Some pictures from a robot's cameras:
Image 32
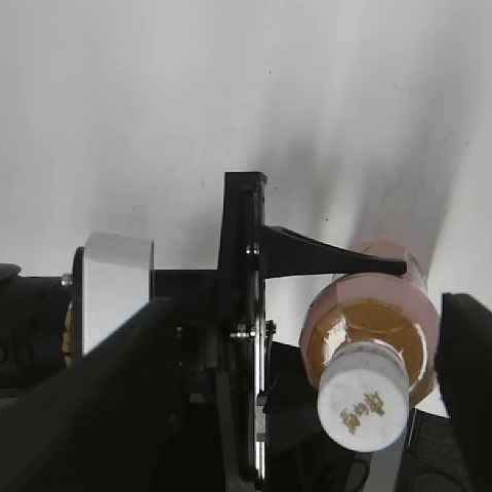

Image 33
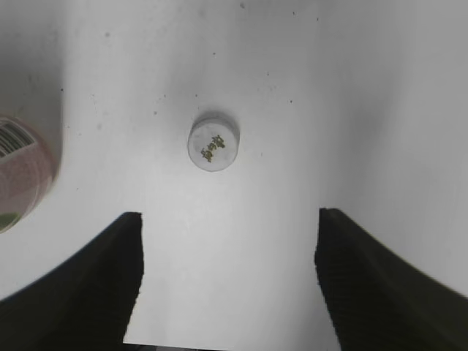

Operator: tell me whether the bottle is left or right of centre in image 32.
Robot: right
